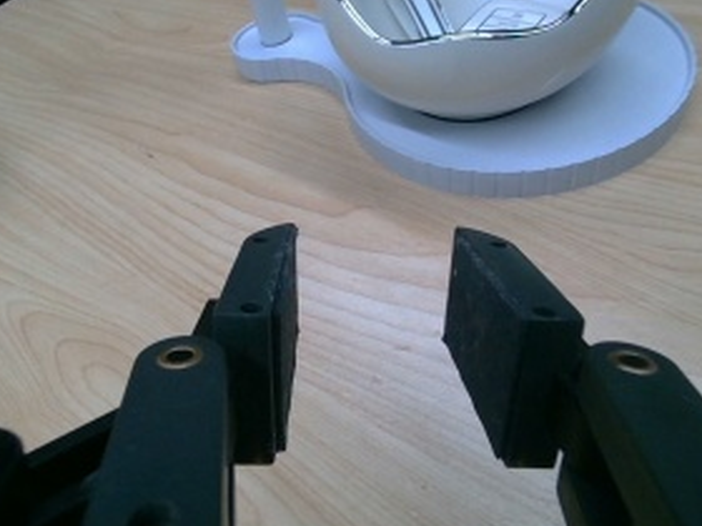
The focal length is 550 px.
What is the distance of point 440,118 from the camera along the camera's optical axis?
10.23 inches

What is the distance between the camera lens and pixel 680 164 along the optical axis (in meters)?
0.235

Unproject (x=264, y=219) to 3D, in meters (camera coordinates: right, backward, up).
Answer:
(-0.041, -0.259, 0.021)

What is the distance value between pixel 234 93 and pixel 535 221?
200 mm

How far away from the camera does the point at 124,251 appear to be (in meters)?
0.263

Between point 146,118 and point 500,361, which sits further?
point 146,118

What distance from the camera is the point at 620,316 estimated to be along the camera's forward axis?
0.647 feet

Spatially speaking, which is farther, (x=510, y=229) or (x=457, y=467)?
(x=510, y=229)

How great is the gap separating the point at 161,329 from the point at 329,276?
2.94 inches

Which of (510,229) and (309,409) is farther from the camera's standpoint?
(510,229)

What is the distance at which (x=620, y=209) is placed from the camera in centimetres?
22.6

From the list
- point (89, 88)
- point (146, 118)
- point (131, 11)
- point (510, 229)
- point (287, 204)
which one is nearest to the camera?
point (510, 229)

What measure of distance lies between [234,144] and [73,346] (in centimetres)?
13.5

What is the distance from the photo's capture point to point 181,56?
1.225 feet

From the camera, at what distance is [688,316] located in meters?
0.192

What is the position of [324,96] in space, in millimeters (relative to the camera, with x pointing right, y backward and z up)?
(-15, -311, 96)

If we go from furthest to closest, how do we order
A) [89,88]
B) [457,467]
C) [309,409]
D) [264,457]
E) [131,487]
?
1. [89,88]
2. [309,409]
3. [457,467]
4. [264,457]
5. [131,487]

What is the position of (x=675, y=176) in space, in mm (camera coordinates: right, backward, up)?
(136, -232, 36)

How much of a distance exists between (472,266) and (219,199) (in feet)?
0.664

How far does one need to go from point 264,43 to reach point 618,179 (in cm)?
21.9

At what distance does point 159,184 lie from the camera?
0.290 metres

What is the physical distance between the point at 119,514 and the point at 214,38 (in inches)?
15.23

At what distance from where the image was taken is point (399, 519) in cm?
16.9
